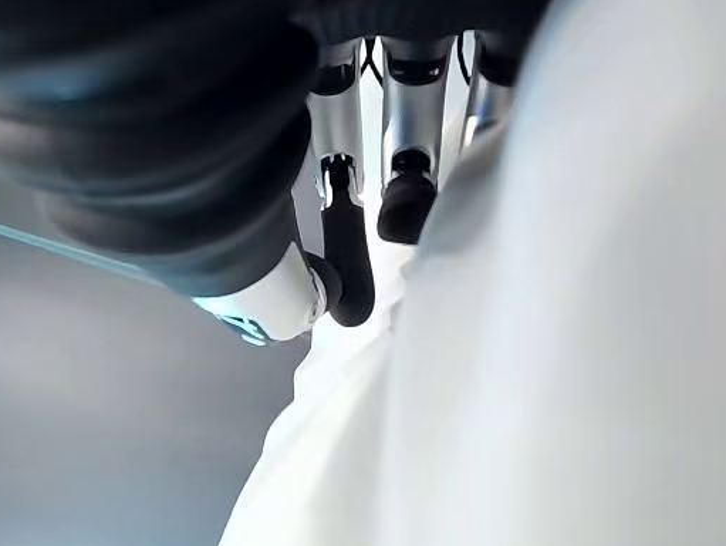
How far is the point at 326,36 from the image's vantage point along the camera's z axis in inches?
2.89

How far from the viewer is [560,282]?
0.232ft

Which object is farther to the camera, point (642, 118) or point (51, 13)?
point (642, 118)

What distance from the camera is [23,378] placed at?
78.1 cm

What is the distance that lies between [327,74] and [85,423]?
2.868ft

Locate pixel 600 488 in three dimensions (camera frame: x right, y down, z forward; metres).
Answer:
(0.032, 0.029, 0.062)

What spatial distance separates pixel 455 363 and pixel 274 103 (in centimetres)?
6.3

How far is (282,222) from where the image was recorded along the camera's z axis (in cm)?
8.2

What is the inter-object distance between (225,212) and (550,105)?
0.201 ft

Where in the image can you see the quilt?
(600, 302)

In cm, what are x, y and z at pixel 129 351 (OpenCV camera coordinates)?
(-41.9, 14.2, 80.0)

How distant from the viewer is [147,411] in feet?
2.592

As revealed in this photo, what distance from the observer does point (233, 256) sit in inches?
3.18

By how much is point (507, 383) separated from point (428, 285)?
0.131 feet

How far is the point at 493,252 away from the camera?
8.8 cm

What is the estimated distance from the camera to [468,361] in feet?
0.288

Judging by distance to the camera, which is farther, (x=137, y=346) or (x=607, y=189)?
(x=137, y=346)

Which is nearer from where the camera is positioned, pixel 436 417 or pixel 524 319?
pixel 524 319
